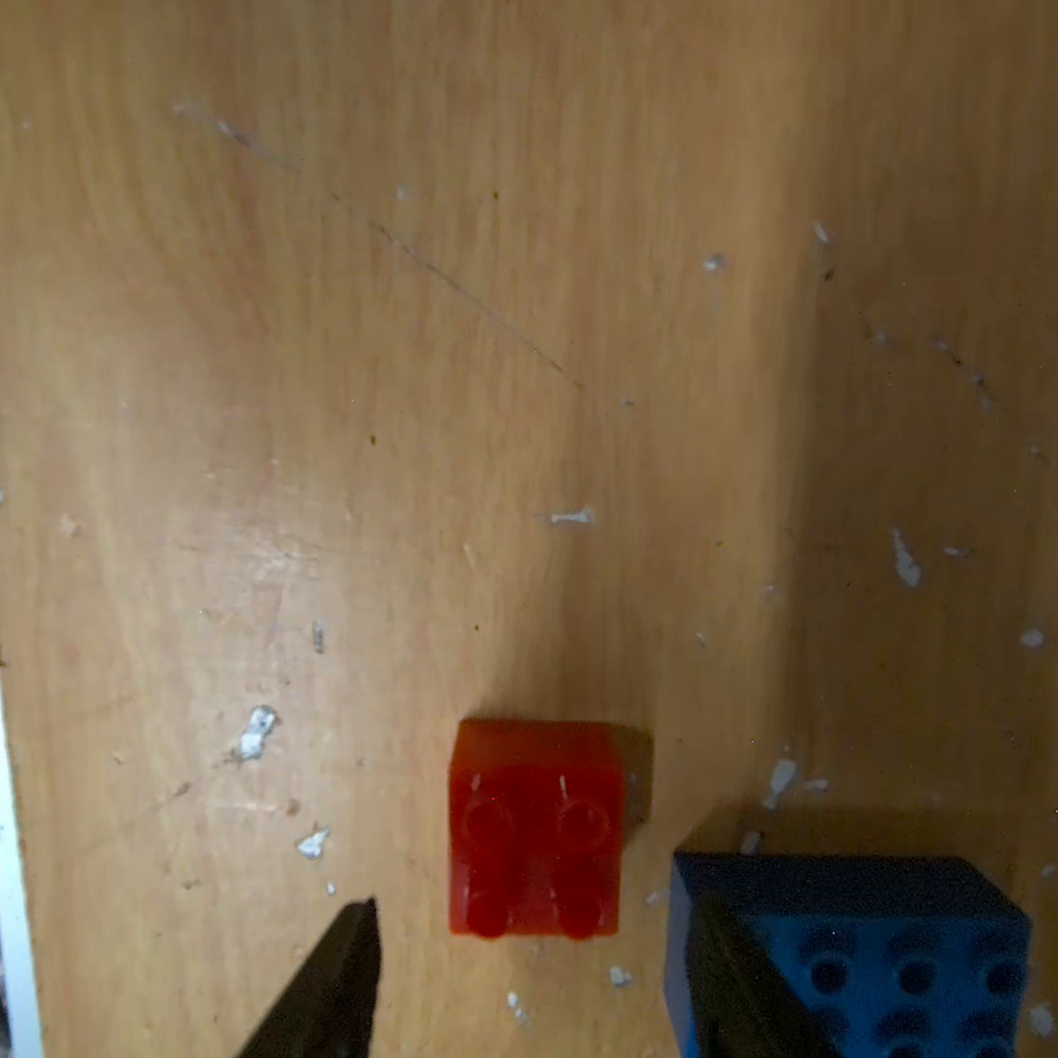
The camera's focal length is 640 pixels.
The small red lego brick at (535, 829) appears at a camera distance of 0.115 m.
distance from the blue oblong brick at (879, 963) to the small red lego brick at (535, 829) is roughly 0.070 m
The physical width of the small red lego brick at (535, 829) comes out to 0.031 m.
The picture puts the blue oblong brick at (879, 963) at a depth of 0.121 m.
